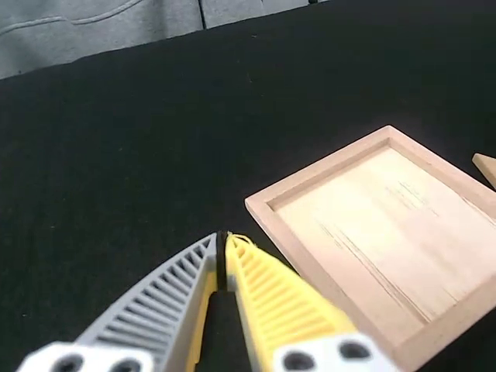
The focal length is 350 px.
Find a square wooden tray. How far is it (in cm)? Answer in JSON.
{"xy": [372, 224], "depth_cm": 20.5}
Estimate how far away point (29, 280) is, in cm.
21.5
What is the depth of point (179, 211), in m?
0.23
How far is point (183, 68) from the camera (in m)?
0.33
